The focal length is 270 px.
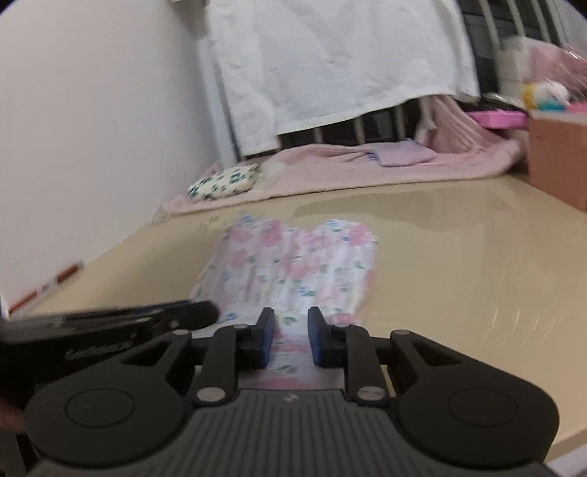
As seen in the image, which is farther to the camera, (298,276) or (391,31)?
(391,31)

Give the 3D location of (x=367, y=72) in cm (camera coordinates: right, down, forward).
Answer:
(19.8, -47.7, 60.4)

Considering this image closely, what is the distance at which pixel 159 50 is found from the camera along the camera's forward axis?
2.007ft

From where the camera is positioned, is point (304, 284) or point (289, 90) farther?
point (289, 90)

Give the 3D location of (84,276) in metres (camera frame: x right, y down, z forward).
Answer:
(-0.370, 0.045, 0.383)

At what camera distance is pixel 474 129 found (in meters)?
0.51

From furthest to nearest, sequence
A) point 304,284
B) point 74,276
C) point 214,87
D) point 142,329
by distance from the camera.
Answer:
point 214,87
point 74,276
point 304,284
point 142,329

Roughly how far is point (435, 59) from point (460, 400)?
30.80 inches

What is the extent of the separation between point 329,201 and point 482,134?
43.3 centimetres

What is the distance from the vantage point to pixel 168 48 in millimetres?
650

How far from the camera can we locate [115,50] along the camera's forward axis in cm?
45.3

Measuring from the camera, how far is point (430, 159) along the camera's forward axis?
57.9 cm

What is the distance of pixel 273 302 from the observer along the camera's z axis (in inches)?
6.93

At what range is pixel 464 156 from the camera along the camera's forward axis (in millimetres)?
520

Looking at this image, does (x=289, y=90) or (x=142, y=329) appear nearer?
(x=142, y=329)

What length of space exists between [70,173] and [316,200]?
1.651 ft

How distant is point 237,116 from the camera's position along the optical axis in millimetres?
731

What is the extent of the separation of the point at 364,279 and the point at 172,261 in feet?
0.90

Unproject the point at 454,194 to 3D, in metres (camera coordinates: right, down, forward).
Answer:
(0.258, -0.090, 0.382)

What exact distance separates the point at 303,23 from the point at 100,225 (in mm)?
744

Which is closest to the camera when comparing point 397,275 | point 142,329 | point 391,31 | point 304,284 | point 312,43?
point 142,329

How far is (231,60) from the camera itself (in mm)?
652

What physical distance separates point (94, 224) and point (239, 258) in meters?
0.47
